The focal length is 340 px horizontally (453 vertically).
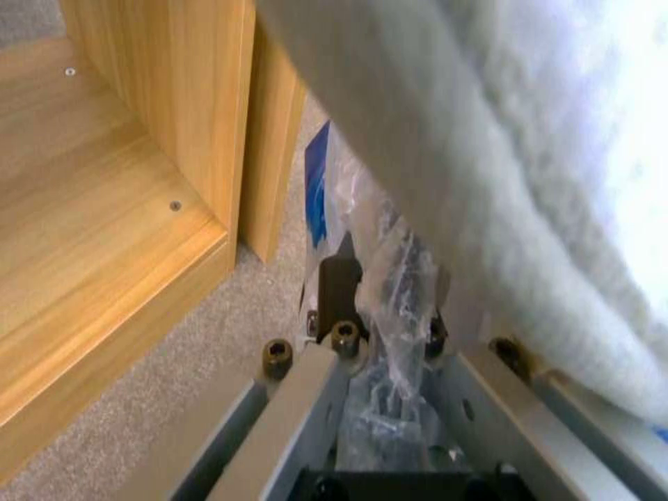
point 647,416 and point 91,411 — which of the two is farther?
point 91,411

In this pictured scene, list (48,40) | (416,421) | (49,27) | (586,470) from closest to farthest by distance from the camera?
(586,470) → (416,421) → (48,40) → (49,27)

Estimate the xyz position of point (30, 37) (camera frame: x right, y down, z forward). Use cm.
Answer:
(-55.1, -29.4, 61.2)

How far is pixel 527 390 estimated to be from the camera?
0.079 m

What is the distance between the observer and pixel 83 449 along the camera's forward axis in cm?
39.4

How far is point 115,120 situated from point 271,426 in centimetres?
56.2

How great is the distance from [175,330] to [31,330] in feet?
0.532

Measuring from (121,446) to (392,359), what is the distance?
0.438 metres

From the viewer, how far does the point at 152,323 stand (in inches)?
17.16

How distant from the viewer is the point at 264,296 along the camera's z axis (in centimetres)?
55.3

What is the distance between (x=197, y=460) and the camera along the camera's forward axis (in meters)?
0.065

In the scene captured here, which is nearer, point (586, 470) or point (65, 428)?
point (586, 470)

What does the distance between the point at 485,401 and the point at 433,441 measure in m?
0.026

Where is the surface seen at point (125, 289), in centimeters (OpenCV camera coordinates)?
(-24.5, 3.3, 39.9)

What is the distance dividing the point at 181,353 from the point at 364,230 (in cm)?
43.6

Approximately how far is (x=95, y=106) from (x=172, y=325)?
0.278 meters

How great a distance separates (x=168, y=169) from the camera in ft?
1.618

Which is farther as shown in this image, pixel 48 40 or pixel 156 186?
pixel 48 40

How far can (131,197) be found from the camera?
45.5 centimetres

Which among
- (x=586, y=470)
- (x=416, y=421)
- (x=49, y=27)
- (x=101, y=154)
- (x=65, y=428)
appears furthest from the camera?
(x=49, y=27)

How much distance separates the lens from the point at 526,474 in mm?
70

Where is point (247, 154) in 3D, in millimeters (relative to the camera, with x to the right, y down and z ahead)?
(-120, -103, 477)

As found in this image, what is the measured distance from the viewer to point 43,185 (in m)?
0.428
